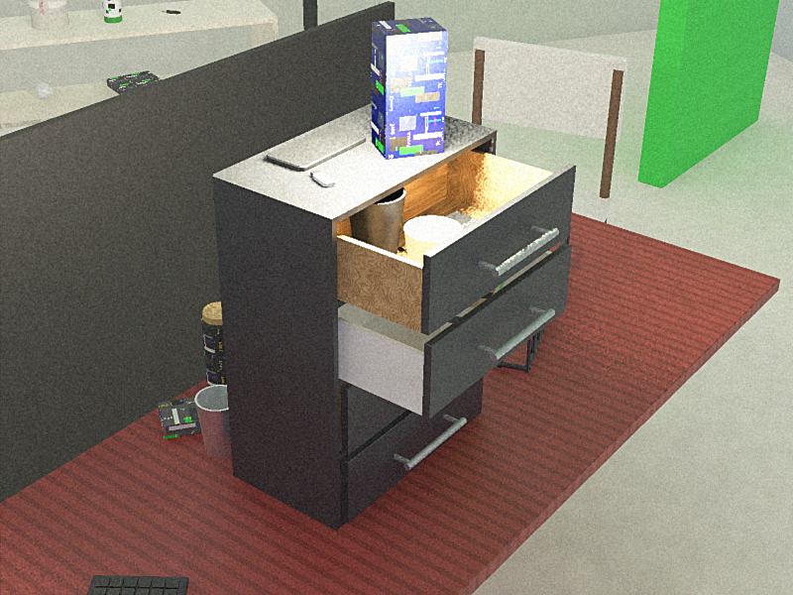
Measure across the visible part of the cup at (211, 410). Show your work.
Physical size ≈ 11.2 cm
Edges: (210, 386), (215, 457)
Size in the image = √((215 - 210)² + (457 - 386)²) = 71 px
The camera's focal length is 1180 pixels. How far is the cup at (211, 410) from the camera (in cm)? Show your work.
Depth = focal length × physical size / size in the image = 1180 × 11.2 / 71 = 186.1 cm
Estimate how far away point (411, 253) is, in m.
1.522
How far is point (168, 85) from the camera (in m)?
2.246
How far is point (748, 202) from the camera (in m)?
4.284
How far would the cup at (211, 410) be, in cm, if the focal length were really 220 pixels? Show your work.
Depth = focal length × physical size / size in the image = 220 × 11.2 / 71 = 34.7 cm
